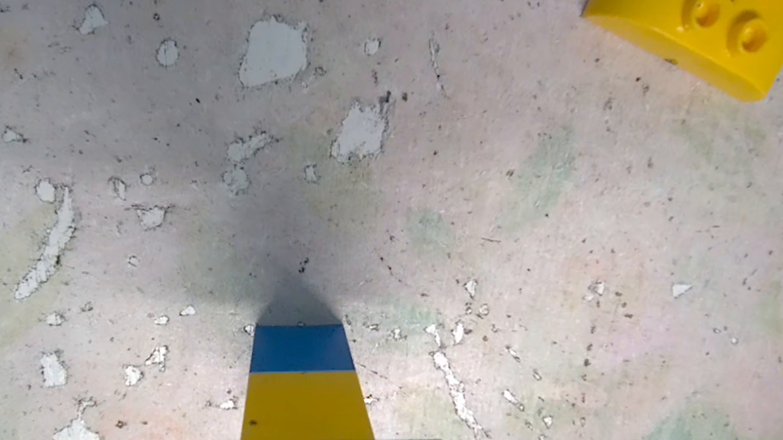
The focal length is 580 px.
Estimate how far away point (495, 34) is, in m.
0.172
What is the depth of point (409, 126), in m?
0.180
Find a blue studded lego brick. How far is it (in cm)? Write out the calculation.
Location: (291, 348)
Edges: (253, 350), (348, 347)
Size in pixels = sqrt((348 - 253)^2 + (350 - 347)^2) = 95 px
Real size: about 3.0 cm
Distance from the camera = focal length * real size / size in pixels = 580 * 3.0 / 95 = 18.3 cm
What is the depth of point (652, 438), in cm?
21.8
